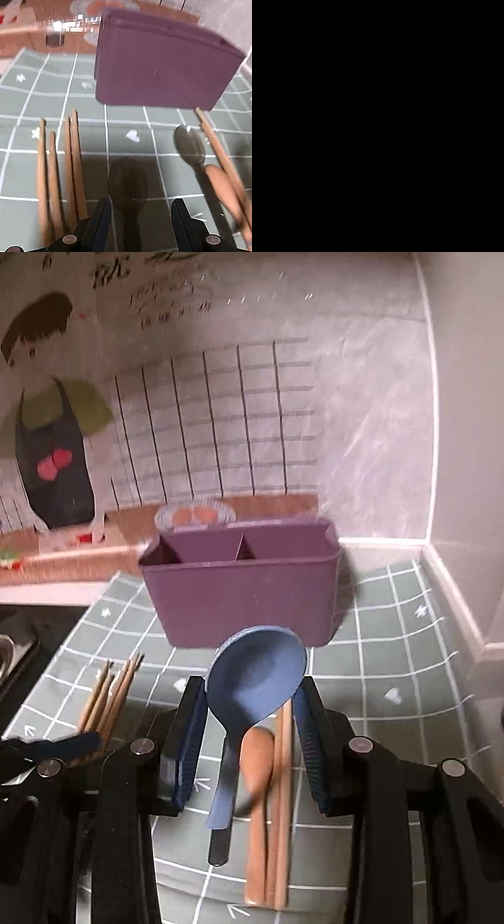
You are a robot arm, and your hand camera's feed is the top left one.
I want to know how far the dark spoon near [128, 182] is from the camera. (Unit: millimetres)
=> 165 mm
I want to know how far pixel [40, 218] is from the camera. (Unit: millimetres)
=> 124 mm
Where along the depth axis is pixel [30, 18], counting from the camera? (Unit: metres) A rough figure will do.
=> 0.27 m
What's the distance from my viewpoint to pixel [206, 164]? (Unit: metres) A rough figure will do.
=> 0.19 m
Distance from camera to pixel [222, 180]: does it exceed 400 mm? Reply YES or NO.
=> NO
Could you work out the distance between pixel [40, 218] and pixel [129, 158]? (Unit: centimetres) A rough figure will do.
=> 10 cm
